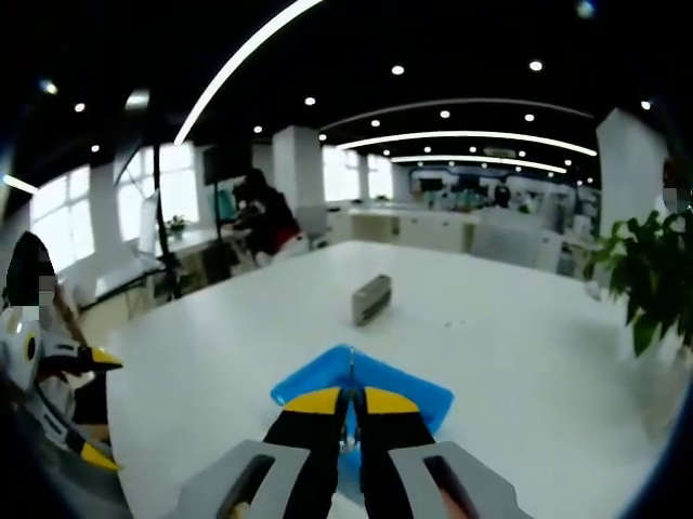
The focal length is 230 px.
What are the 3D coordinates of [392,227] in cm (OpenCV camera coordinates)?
(70.4, -77.8, 367.5)

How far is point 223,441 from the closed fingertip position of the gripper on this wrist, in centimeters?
21.8

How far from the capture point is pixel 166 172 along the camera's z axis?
2.730m

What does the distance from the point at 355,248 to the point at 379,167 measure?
5.075m

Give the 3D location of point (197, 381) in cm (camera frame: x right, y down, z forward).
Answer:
(-24.5, 17.2, 28.1)

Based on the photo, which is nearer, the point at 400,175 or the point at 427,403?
the point at 427,403

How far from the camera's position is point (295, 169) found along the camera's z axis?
11.022 feet

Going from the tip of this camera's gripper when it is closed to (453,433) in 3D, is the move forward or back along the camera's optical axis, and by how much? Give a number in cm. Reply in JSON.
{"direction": "forward", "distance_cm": 7.6}

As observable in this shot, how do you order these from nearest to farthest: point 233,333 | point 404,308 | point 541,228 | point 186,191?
point 233,333 < point 404,308 < point 541,228 < point 186,191

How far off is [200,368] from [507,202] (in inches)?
205.24

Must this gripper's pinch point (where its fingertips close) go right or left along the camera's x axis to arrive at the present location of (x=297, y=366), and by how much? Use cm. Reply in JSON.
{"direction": "left", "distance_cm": 8.7}

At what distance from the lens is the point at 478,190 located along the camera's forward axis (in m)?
4.228

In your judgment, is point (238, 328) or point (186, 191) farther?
point (186, 191)

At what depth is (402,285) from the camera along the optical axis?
0.621 meters

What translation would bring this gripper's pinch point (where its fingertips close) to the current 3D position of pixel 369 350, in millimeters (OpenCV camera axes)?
(30, 66, 243)

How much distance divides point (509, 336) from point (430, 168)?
5.677m

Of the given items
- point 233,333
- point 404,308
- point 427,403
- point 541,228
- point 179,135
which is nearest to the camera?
point 427,403

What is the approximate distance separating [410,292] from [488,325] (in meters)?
0.226

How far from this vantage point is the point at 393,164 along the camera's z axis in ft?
17.468

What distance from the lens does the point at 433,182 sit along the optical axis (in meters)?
4.390

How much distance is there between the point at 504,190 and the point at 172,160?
6370 millimetres

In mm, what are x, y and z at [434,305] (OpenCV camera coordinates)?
(197, 71, 502)

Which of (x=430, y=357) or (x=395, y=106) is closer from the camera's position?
(x=430, y=357)

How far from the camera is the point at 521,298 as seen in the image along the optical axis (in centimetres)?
48.9

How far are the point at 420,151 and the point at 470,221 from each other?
12.059 feet

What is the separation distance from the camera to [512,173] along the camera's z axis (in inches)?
149.51

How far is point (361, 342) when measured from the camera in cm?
39.3
